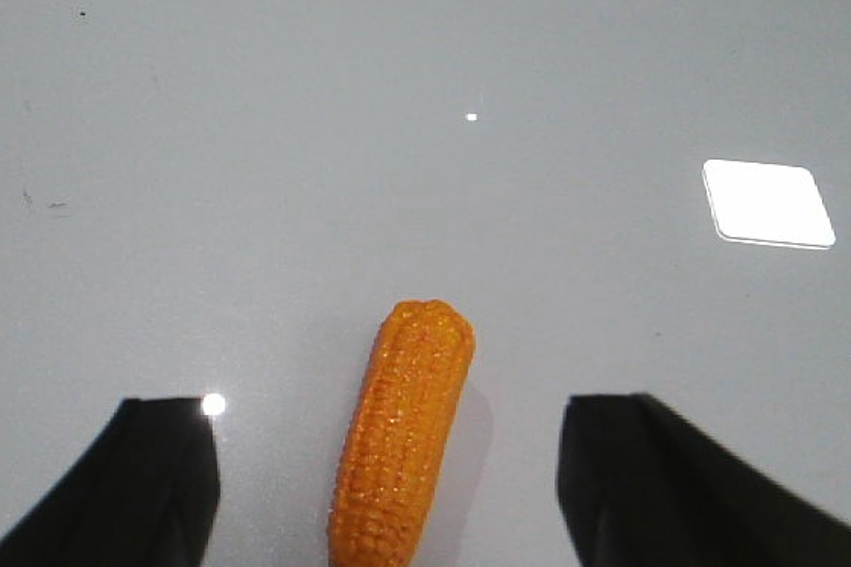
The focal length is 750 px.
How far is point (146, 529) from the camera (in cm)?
8.3
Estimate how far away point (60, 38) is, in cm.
57.0
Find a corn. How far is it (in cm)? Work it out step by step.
Pixel: (426, 341)
Edge pixels: (347, 439), (440, 464)
Size in the image = √((440 - 347)² + (464 - 439)²) = 96 px
Actual size ≈ 4.0 cm
Distance from the camera = focal length · actual size / size in the image = 750 · 4.0 / 96 = 31.2 cm
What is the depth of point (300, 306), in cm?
40.3
